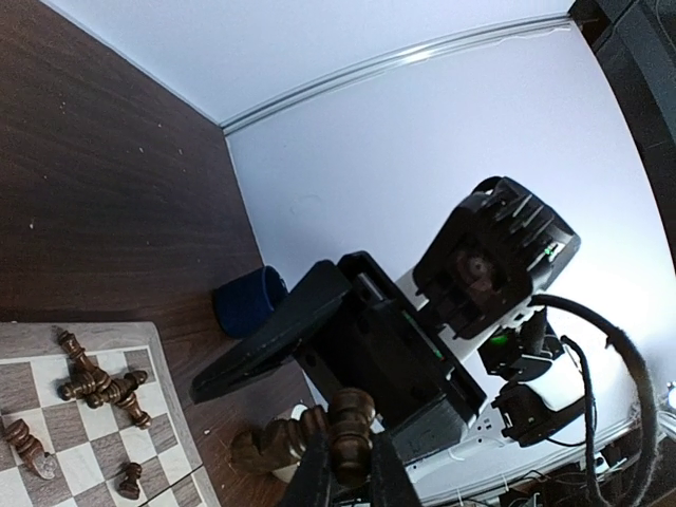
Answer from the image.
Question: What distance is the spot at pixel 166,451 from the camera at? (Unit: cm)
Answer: 24.3cm

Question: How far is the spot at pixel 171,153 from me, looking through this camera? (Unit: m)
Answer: 0.477m

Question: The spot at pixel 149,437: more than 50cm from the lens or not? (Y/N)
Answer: N

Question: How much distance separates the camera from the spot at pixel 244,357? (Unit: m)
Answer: 0.125m

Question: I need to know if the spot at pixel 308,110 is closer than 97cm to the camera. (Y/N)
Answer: Y

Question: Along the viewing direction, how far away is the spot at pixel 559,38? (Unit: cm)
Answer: 69.1cm

